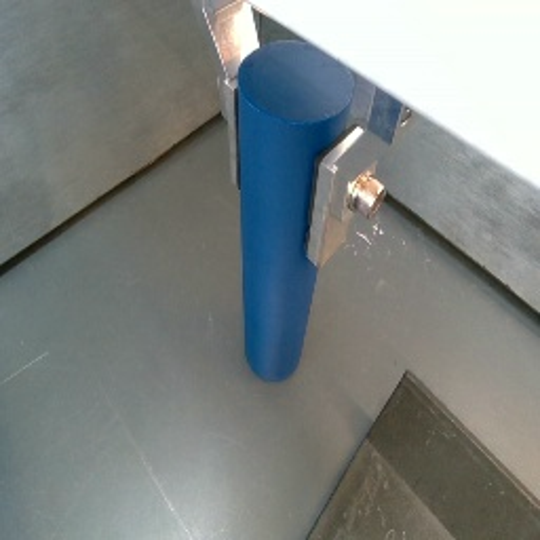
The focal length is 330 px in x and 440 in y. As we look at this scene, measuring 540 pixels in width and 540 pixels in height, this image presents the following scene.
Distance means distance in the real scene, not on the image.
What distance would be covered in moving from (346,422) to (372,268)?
0.099 meters

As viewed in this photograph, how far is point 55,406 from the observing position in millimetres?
208

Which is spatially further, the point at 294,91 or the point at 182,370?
the point at 182,370

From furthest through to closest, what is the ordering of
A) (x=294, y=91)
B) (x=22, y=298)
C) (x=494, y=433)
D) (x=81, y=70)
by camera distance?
(x=81, y=70) > (x=22, y=298) > (x=494, y=433) > (x=294, y=91)

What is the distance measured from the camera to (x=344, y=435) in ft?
0.680

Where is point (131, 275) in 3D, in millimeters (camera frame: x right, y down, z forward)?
(-102, 2, 255)

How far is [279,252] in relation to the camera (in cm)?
14.9

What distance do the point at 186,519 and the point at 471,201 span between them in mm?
266

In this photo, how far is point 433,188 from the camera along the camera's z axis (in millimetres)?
274

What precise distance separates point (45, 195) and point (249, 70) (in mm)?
216

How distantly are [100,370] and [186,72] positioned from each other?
220mm

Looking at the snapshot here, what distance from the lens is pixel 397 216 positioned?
0.295m

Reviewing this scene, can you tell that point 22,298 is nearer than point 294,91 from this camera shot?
No

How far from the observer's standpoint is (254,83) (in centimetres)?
12.2

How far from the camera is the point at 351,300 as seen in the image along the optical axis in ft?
0.828

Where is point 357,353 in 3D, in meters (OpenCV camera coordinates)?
(0.066, 0.043, 0.233)

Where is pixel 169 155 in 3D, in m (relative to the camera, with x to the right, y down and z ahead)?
(-0.091, -0.085, 0.319)

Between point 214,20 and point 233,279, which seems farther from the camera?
point 233,279

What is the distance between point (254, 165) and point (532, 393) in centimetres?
23.1

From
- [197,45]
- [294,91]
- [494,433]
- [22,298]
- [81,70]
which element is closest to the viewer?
[294,91]

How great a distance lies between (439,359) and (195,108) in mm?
273

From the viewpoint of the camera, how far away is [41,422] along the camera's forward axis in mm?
203

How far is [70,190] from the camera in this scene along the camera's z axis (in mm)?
270
